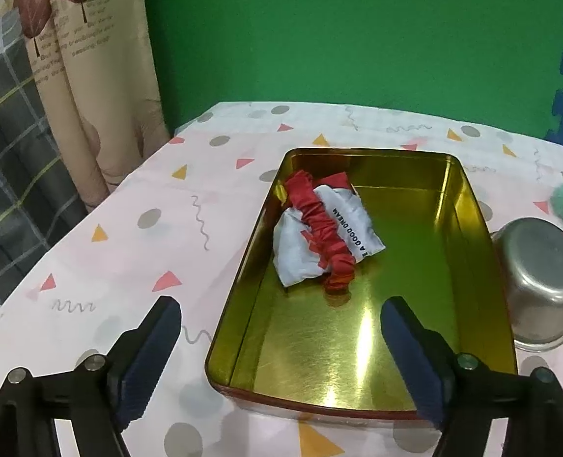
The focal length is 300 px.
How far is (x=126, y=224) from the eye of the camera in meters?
0.325

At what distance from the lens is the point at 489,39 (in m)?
0.299

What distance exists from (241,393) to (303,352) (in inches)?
2.56

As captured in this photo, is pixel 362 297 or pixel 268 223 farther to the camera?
pixel 268 223

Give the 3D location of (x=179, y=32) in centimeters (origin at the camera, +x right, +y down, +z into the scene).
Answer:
(-21.1, -40.0, 50.0)

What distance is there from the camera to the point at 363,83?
1.444 feet

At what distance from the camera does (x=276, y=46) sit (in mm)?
456

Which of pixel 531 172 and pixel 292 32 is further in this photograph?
pixel 292 32

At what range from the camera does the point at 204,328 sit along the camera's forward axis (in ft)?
0.714

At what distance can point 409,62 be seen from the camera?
0.383 meters

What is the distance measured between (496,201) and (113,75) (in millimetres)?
568

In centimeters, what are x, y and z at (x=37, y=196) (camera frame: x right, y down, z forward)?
(-57.2, -7.1, 53.6)

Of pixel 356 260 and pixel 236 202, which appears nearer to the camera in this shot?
pixel 356 260

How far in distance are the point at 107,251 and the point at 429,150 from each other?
40.8 cm

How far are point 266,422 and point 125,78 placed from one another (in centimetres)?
53.7

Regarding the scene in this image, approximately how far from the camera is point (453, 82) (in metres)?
0.371

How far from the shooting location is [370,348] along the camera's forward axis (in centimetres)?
19.1
